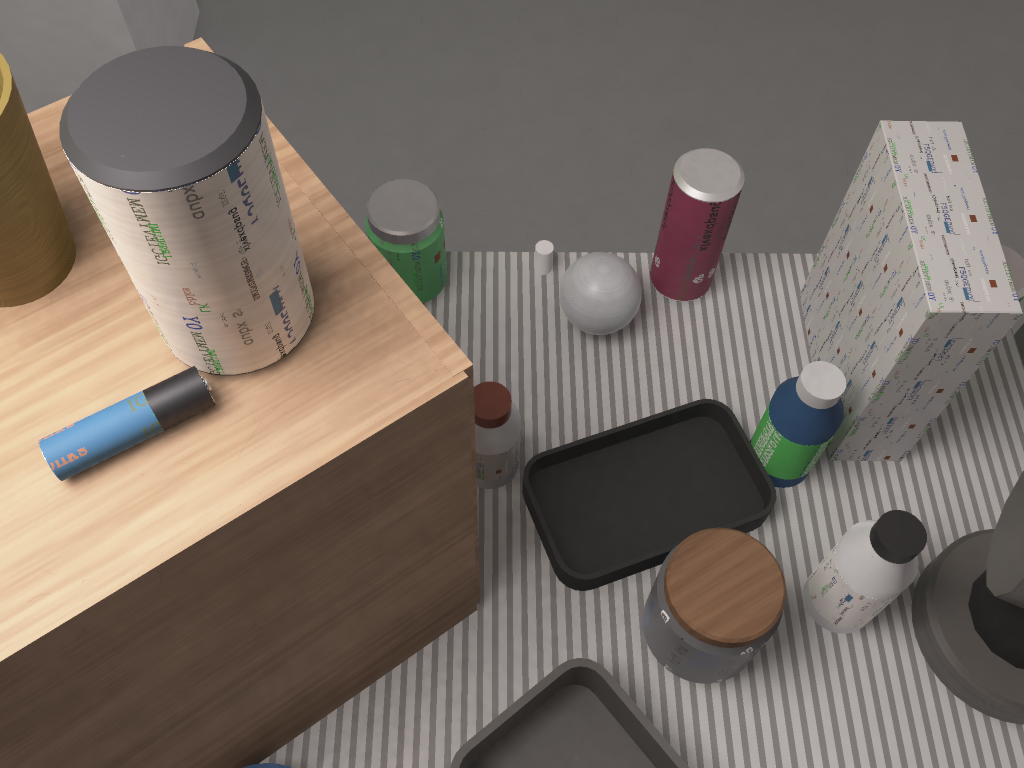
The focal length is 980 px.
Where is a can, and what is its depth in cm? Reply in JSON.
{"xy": [695, 223], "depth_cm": 73.9}
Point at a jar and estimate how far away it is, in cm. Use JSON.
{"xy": [409, 234], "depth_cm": 74.0}
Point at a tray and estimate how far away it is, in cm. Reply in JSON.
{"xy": [644, 492], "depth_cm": 73.5}
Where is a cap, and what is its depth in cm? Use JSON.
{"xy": [543, 257], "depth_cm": 81.9}
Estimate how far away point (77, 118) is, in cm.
31.9
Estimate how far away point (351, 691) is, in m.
0.646
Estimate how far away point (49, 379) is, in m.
0.409
